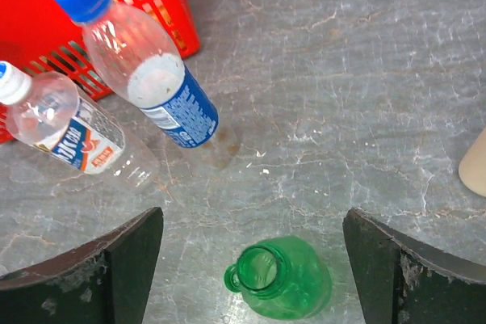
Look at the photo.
Query: What lateral offset do the fingertips have to make up to be aligned with the blue cap seen at (83, 1)?
Result: Looks like 10.2 centimetres left.
Query: Measured only along the gripper's pointing direction, how far away from the fingertips is the blue cap seen at (83, 1)?
Result: It's 12.5 centimetres.
Query: How far apart are the fingertips and the green bottle?
Result: Estimated at 4.6 centimetres.
